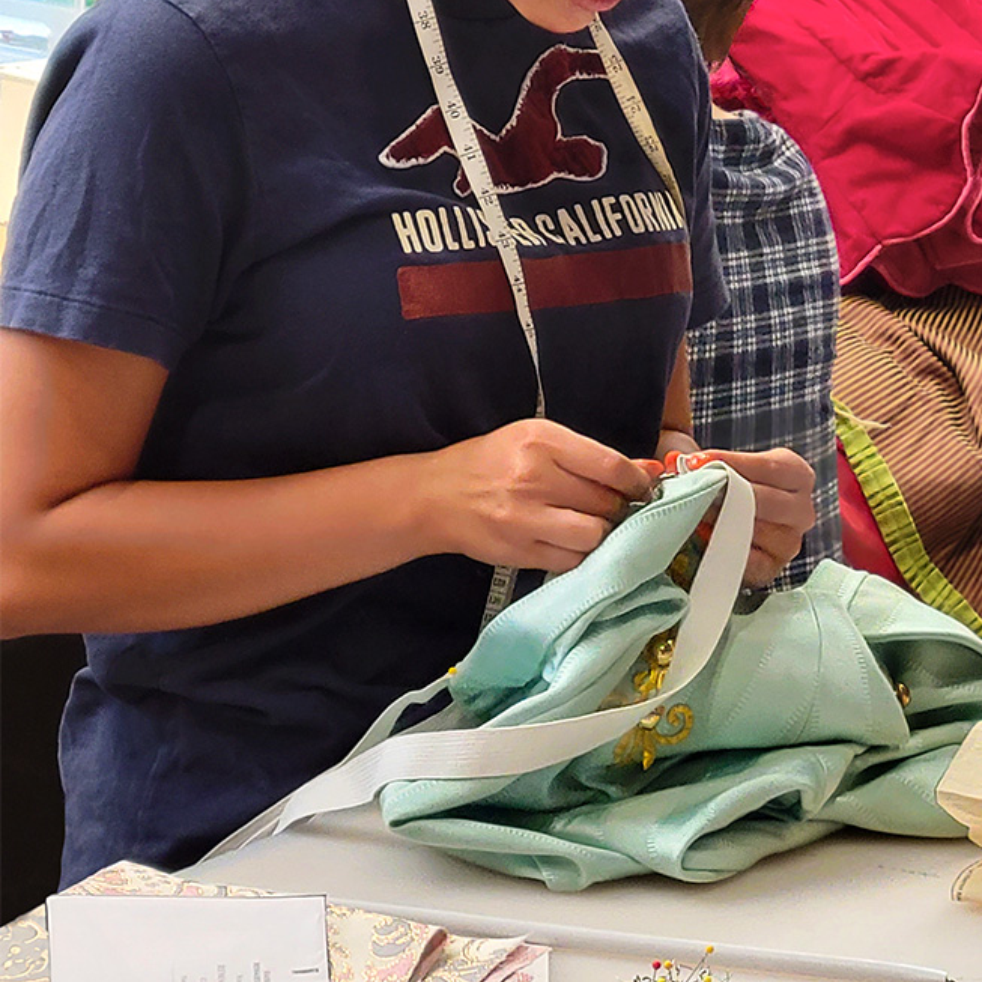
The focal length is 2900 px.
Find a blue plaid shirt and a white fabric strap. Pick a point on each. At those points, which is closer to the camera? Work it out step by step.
Blue plaid shirt: pixel (770, 321), depth ≈ 205.0 cm
White fabric strap: pixel (525, 737), depth ≈ 145.4 cm
Comparison: 145.4 < 205.0
Closer: white fabric strap
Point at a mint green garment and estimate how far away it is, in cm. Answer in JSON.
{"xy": [743, 736], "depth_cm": 150.8}
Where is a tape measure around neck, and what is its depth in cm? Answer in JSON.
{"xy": [475, 146], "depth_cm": 158.8}
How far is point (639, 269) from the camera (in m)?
1.642
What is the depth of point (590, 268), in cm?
161.5
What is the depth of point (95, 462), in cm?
150.1
